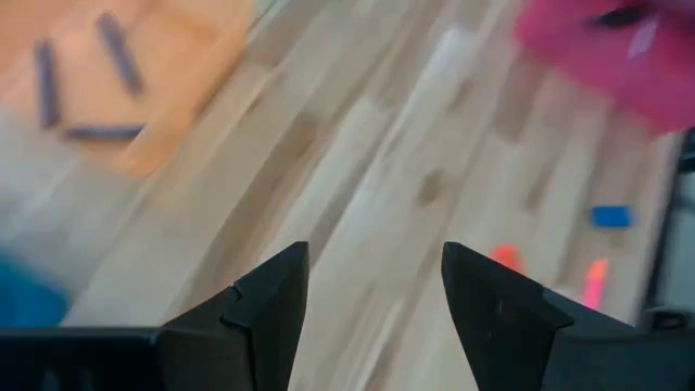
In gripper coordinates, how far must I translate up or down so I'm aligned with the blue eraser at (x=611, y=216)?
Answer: Down: 9.2 cm
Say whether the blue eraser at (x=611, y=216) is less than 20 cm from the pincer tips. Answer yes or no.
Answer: No
